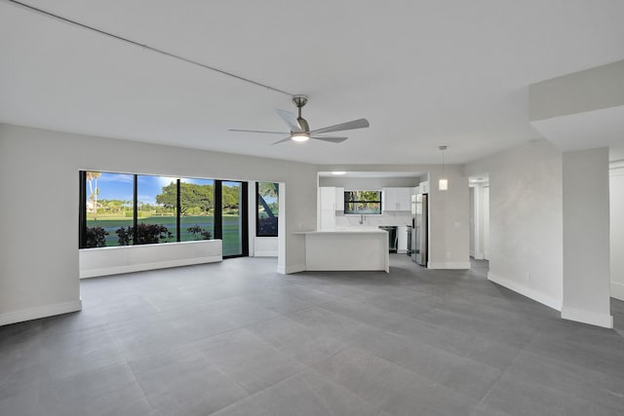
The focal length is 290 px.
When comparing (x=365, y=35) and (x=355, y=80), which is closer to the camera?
(x=365, y=35)

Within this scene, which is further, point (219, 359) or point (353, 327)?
point (353, 327)

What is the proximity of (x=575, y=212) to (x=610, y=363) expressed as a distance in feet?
5.97

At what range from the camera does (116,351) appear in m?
2.98

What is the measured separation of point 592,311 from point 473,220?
5096 millimetres

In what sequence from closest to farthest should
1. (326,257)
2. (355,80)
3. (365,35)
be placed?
(365,35), (355,80), (326,257)

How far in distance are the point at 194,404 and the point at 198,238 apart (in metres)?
7.05

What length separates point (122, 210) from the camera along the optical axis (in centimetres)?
784

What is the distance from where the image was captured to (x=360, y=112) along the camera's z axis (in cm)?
328

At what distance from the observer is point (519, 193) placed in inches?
197

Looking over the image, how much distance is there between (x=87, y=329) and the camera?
3.51m

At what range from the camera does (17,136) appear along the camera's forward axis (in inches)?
148

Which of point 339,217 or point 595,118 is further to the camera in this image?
point 339,217

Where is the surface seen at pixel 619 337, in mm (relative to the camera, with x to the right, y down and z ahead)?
(3428, 1445, 3254)

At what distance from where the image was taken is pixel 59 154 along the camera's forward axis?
405cm

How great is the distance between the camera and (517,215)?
16.6ft

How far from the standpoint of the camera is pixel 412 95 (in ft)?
9.25

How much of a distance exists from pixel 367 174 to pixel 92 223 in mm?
7286

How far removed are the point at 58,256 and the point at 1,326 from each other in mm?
970

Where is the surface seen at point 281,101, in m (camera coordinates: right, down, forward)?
(-0.31, -1.07, 2.95)

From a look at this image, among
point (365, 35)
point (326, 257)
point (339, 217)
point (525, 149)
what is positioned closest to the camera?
point (365, 35)

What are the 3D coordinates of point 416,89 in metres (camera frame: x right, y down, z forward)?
(0.96, -1.08, 2.66)

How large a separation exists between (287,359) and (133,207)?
6.72 meters
